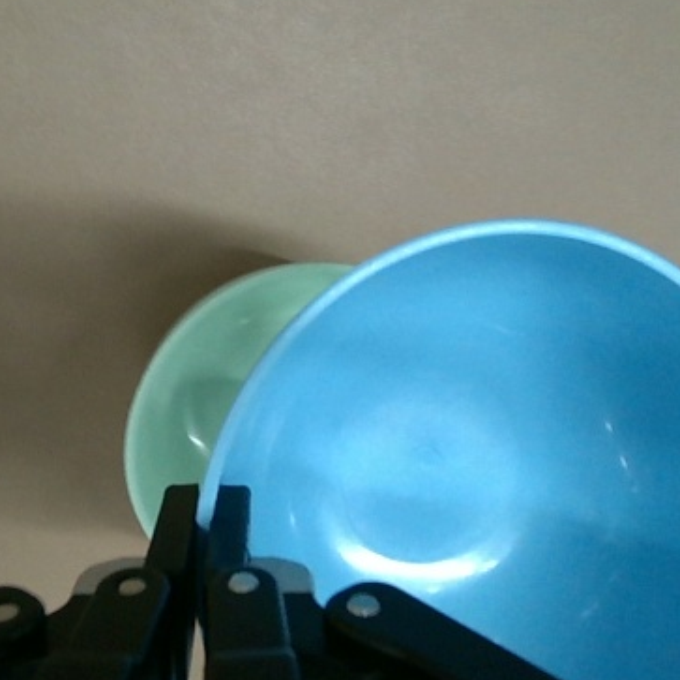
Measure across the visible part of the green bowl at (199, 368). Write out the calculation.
Physical size ≈ 9.1 cm
Opposite edges: (128, 487), (284, 265)
Size in the image = √((284 - 128)² + (487 - 265)²) = 271 px
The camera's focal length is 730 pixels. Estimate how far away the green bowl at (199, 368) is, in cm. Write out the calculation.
Distance = focal length · physical size / size in the image = 730 · 9.1 / 271 = 24.5 cm
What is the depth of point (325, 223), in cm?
30.9
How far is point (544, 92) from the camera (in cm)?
32.1
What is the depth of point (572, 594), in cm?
18.5
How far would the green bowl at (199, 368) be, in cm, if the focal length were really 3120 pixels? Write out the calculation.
Distance = focal length · physical size / size in the image = 3120 · 9.1 / 271 = 104.8 cm
